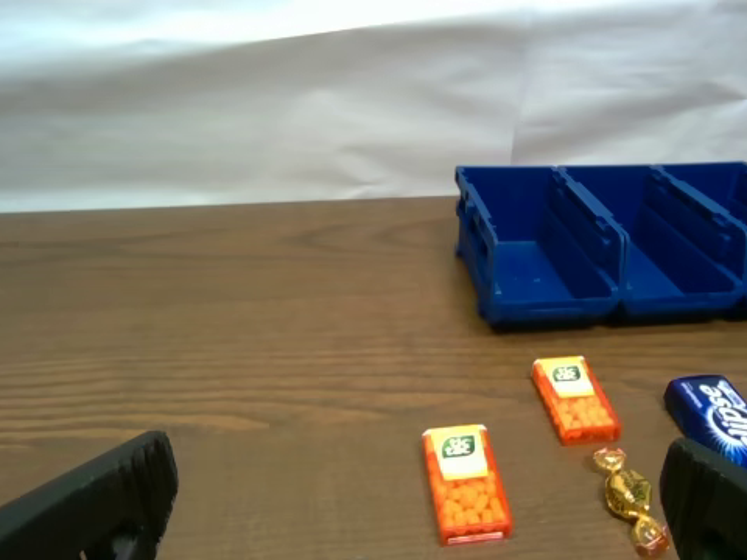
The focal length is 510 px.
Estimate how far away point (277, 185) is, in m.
0.600
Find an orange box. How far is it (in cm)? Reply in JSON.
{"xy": [466, 483], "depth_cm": 27.1}
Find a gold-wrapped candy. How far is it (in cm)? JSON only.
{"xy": [627, 487], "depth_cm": 27.0}
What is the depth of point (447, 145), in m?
0.589
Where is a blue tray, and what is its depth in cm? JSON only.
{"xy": [593, 241], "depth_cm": 40.1}
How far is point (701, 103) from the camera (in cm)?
59.6
